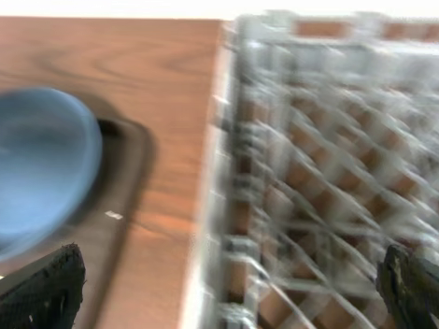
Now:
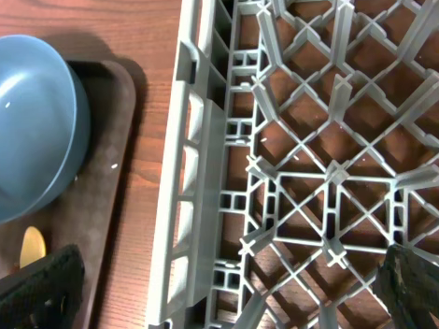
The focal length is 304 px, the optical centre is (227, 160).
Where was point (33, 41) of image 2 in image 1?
[55, 93]
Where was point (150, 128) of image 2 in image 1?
[156, 182]
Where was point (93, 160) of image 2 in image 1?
[93, 210]
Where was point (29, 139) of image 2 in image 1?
[19, 186]
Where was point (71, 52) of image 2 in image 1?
hidden
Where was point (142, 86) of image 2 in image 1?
[151, 146]
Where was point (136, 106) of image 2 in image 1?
[144, 162]
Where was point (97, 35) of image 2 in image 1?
[110, 101]
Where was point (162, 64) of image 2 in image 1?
[172, 130]
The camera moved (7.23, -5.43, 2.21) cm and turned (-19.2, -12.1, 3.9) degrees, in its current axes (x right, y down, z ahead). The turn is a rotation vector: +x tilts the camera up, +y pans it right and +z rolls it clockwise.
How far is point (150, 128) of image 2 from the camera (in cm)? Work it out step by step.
Same point in image 1: (156, 182)
Lens distortion: small
Corrected for the turn = (156, 182) rotated by (19.2, 12.1, -3.9) degrees = (219, 81)
Shift in x = 219 - 150 = 69 px
Pixels from centre = 219 - 227 = -8 px
Depth = (focal length * move right - pixels from centre * move ahead) / shift = (304 * 7.23 - (-8) * 2.21) / 69 = (2197.92 - (-17.68)) / 69 = 2215.6 / 69 = 32.1 cm
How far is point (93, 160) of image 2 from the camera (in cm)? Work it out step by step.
Same point in image 1: (93, 210)
Lens distortion: small
Corrected for the turn = (93, 210) rotated by (19.2, 12.1, -3.9) degrees = (165, 113)
Shift in x = 165 - 93 = 72 px
Pixels from centre = 165 - 227 = -62 px
Depth = (focal length * move right - pixels from centre * move ahead) / shift = (304 * 7.23 - (-62) * 2.21) / 72 = (2197.92 - (-137.02)) / 72 = 2334.94 / 72 = 32.4 cm
